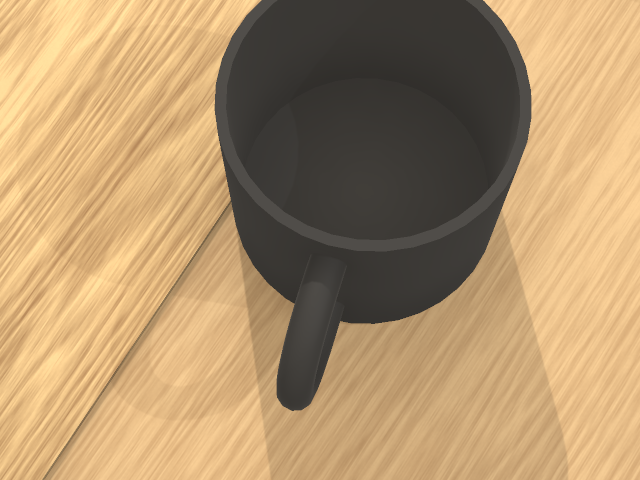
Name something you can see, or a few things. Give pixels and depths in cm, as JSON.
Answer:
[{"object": "mug", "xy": [367, 157], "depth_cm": 42.6}]

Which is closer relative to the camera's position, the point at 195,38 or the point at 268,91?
the point at 268,91

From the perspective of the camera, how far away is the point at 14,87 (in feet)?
1.44

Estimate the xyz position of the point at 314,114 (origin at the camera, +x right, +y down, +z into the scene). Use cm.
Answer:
(-0.2, -4.0, 43.1)

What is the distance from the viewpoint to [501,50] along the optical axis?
0.36m

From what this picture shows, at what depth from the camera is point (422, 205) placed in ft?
1.38

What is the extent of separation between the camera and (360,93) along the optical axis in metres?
0.43

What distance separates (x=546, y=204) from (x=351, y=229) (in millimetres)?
63

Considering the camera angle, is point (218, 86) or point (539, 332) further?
point (539, 332)

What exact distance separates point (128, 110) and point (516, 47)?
0.448 ft

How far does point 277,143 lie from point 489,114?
6.9 centimetres

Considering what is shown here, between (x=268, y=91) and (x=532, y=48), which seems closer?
(x=268, y=91)

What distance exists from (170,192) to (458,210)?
90 mm

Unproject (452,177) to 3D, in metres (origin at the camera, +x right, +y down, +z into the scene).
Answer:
(0.041, -0.019, 0.424)

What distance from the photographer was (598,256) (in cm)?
42.3

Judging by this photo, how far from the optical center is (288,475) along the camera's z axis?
1.324ft

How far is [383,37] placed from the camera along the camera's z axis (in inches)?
15.98

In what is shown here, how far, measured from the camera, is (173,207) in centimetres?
42.6
